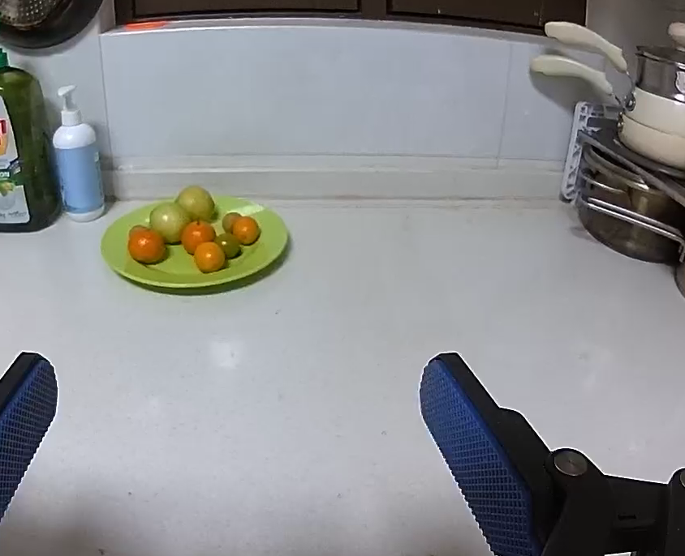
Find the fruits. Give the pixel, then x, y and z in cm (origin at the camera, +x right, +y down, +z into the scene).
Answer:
(197, 230), at (-16.2, -5.2, 54.4)

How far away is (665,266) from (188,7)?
78.9 cm

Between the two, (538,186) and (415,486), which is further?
(538,186)

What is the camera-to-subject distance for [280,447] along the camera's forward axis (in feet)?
1.152

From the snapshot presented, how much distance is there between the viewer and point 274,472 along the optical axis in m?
0.332

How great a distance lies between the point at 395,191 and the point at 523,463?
67.3cm

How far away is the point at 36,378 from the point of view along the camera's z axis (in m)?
0.097

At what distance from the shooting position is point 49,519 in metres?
0.263

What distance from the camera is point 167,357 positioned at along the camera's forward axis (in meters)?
0.417

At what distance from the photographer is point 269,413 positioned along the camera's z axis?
0.379m

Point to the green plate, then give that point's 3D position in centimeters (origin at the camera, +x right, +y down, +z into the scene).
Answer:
(151, 277), at (-19.7, 0.2, 49.2)

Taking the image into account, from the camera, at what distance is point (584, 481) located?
82mm

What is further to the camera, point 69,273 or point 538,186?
point 538,186

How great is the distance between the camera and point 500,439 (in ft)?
0.306

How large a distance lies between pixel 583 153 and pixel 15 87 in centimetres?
79.9

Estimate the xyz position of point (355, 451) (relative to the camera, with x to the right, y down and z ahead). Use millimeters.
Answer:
(13, 128, 354)

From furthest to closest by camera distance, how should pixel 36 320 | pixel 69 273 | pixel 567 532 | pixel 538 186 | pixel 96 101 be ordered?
pixel 538 186, pixel 96 101, pixel 69 273, pixel 36 320, pixel 567 532

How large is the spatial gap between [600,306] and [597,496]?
52.2 centimetres

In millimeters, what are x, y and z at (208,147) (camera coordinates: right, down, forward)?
(-190, -186, 679)

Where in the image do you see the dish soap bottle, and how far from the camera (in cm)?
(6, 151), 50.9 cm
